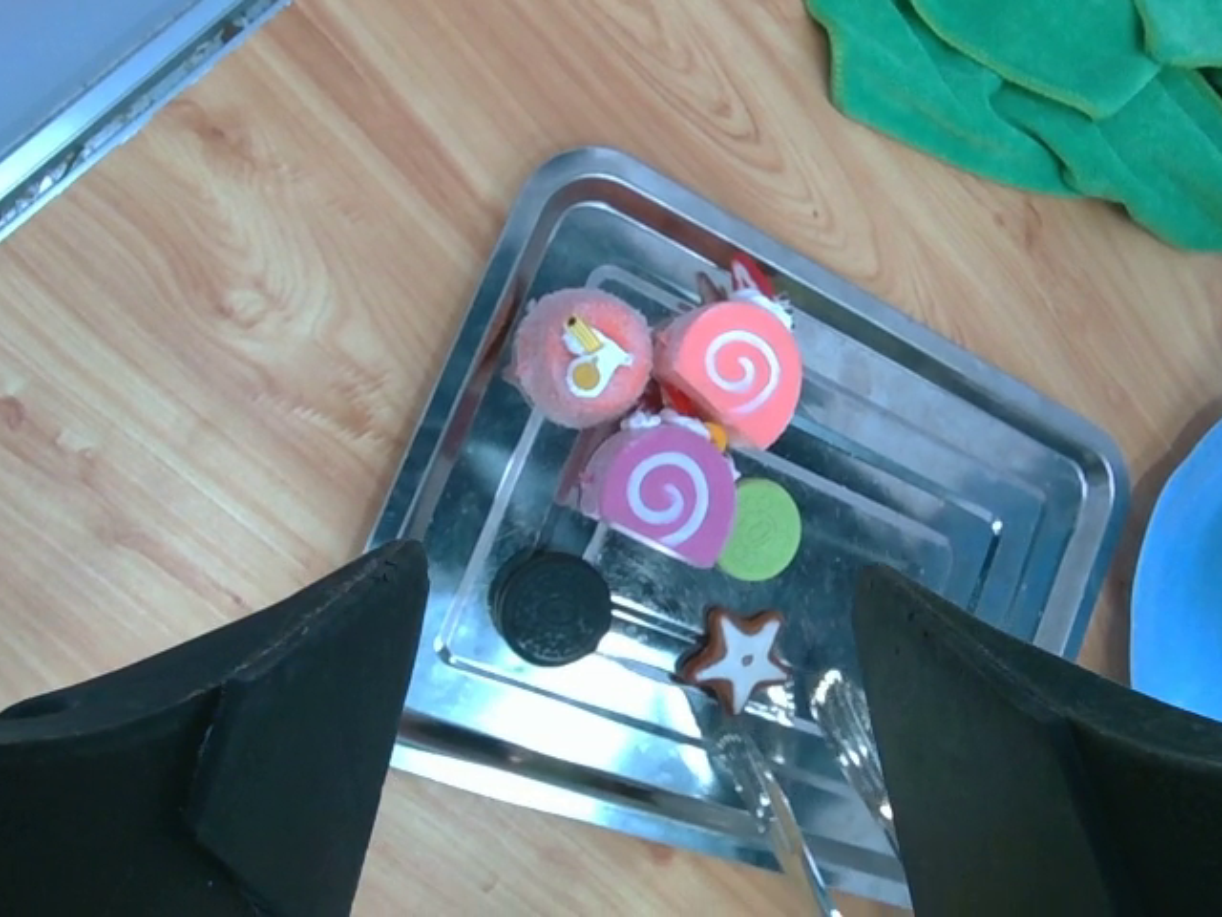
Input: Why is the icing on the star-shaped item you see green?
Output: It isn't green; it's white.
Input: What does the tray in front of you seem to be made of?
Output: Shiny metal
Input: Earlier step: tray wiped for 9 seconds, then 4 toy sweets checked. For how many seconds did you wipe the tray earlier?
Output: 9 seconds
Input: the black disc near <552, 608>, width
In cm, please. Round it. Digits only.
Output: 5
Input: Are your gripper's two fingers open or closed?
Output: Open
